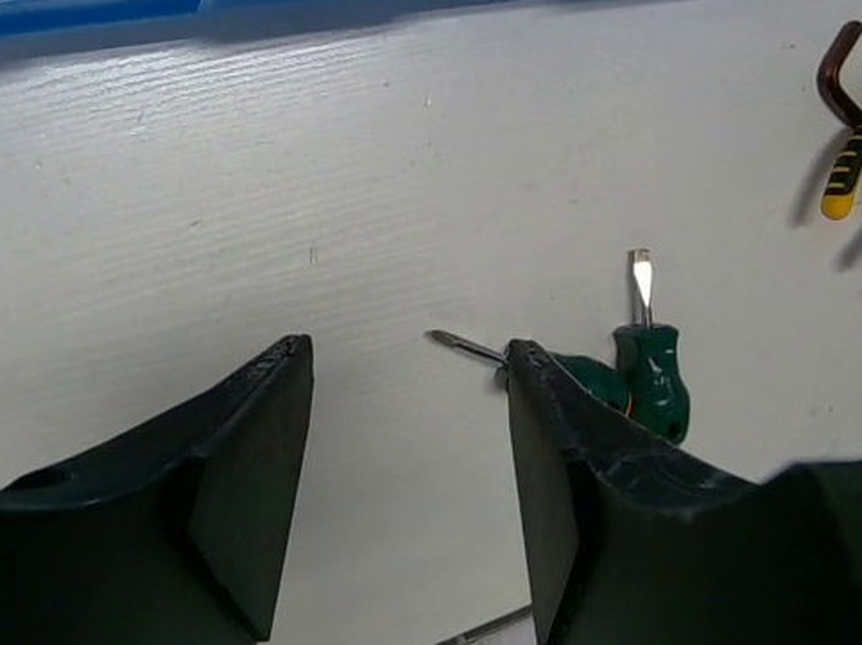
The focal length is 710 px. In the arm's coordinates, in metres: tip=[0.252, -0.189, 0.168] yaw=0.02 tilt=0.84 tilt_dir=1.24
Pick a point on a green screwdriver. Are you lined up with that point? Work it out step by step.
Green screwdriver: pixel (644, 386)
Spot straight below the gripper: (291, 276)
Gap right in the picture ≈ 0.159 m
Gap up in the picture ≈ -0.055 m
Picture right, in the arm's axes = (cos(yaw), sin(yaw)) = (cos(0.02), sin(0.02)) = (1.000, 0.020)
Picture up, in the arm's axes = (-sin(yaw), cos(yaw)) = (-0.020, 1.000)
Move = gap right × picture right + gap up × picture up = 0.159 × (1.000, 0.020) + (-0.055) × (-0.020, 1.000) = (0.160, -0.052) m
Target = tip + move = (0.252, -0.189) + (0.160, -0.052) = (0.412, -0.241) m
Distance to move = √(0.160² + (-0.052)²) = 0.168 m
Lined up (within 0.02 m)? 0.168 ≥ 0.02, so no
